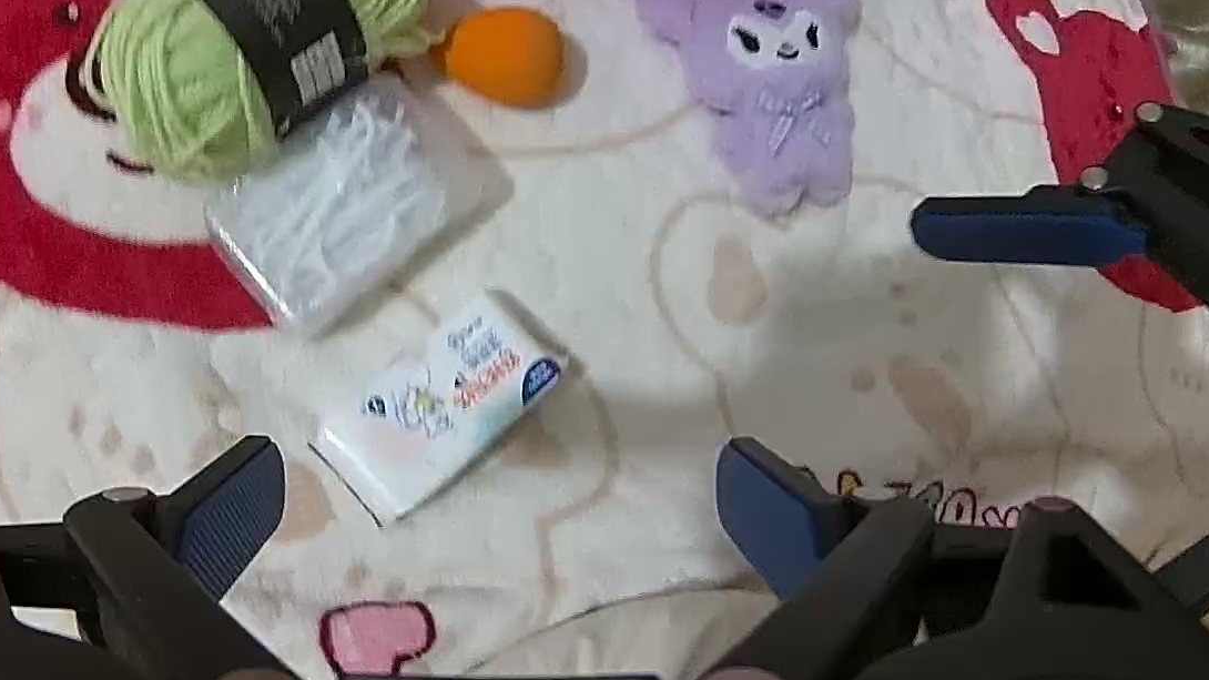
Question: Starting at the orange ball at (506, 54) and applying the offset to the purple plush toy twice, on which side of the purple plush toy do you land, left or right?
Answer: right

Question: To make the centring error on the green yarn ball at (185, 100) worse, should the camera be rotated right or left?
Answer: right

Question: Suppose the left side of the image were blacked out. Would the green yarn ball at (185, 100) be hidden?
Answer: yes

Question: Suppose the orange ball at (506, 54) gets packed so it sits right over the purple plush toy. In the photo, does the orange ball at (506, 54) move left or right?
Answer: right

